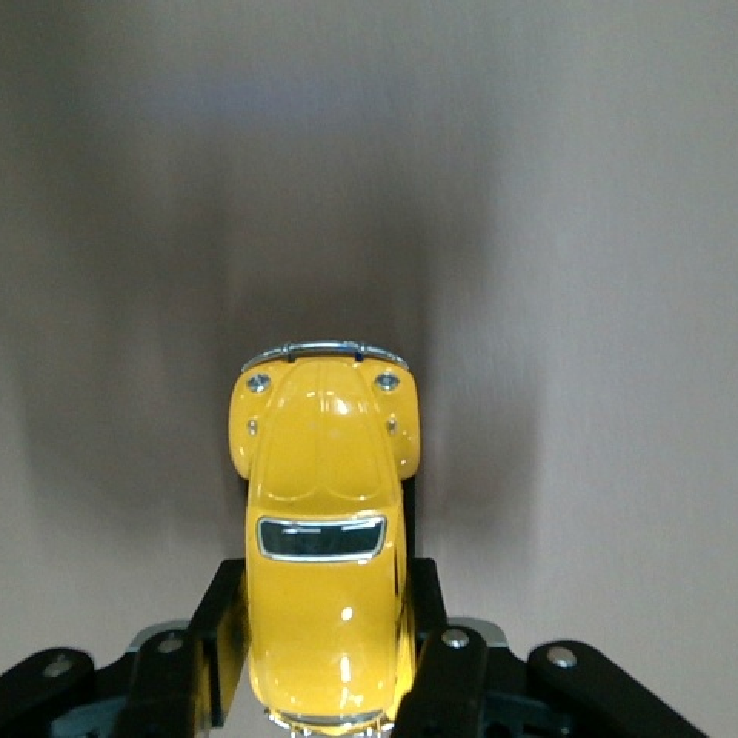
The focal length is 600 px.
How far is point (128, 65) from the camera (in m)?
0.142
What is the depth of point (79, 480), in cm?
16.4
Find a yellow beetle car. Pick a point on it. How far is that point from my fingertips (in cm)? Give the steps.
Where the fingertips would meet: pixel (328, 588), depth ≈ 16.4 cm
Yellow beetle car: pixel (325, 411), depth ≈ 12.9 cm
Ahead = object depth − fingertip depth = 12.9 − 16.4 = -3.5 cm
Right of the fingertips ≈ 0.2 cm
Down from the fingertips ≈ -5.1 cm
Total distance = √(ahead² + right² + down²) = √((-3.5)² + 0.2² + (-5.1)²) = 6.2 cm
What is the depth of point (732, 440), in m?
0.158
